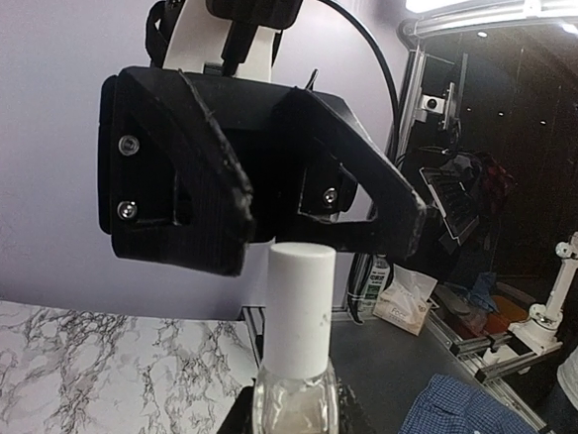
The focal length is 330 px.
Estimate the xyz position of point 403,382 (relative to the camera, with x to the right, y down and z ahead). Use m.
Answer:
(0.243, 0.351, 0.622)

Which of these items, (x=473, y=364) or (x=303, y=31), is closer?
(x=303, y=31)

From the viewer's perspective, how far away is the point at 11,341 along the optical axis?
475 millimetres

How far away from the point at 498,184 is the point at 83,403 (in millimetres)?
1664

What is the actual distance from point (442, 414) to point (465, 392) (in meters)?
0.089

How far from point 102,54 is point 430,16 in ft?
2.144

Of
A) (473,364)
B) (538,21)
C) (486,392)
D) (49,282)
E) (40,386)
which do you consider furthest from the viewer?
(473,364)

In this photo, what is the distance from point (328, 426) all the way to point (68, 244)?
754 mm

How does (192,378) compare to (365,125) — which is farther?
(365,125)

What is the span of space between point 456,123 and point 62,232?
0.848 m

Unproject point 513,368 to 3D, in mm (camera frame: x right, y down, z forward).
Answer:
(582, 388, 670)

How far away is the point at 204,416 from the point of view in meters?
0.465

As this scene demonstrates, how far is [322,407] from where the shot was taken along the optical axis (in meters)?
0.069

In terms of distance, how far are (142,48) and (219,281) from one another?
538 millimetres

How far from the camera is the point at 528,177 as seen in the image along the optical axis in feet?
6.757

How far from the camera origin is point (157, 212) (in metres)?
0.119

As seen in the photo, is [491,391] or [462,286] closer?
[491,391]

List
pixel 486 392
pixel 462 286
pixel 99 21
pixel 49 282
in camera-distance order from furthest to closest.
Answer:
pixel 462 286 → pixel 49 282 → pixel 486 392 → pixel 99 21

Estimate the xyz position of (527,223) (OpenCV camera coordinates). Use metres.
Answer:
(1.777, 0.037, 2.063)

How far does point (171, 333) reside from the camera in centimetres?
65.0

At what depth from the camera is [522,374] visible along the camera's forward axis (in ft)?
2.295

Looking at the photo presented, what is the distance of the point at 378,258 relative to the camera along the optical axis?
830 millimetres

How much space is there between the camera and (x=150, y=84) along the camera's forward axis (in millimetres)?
94
